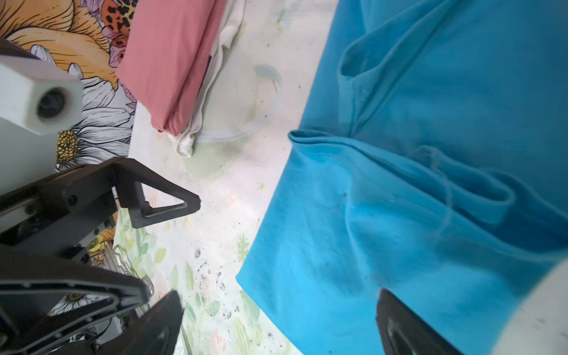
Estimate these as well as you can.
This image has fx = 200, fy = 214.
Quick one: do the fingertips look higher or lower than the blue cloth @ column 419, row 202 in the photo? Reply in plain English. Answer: In the photo, the fingertips appear lower than the blue cloth @ column 419, row 202.
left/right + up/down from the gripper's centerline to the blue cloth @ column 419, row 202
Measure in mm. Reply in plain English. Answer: Adjust 85 mm right and 27 mm up.
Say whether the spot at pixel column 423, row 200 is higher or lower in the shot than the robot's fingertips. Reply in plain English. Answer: In the shot, the spot at pixel column 423, row 200 appears higher than the robot's fingertips.
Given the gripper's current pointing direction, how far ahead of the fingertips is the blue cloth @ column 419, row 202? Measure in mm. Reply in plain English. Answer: Still 39 mm.
